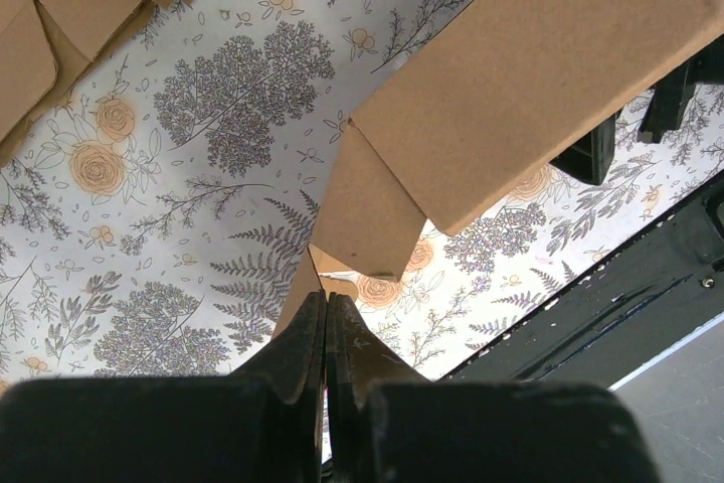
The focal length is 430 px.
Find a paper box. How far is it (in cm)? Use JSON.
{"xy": [524, 91], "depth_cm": 12.7}
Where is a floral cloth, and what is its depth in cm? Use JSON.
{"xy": [203, 192], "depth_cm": 33.0}
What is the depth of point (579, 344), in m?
0.40
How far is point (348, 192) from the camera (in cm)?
15.6
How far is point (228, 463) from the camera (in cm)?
2.9
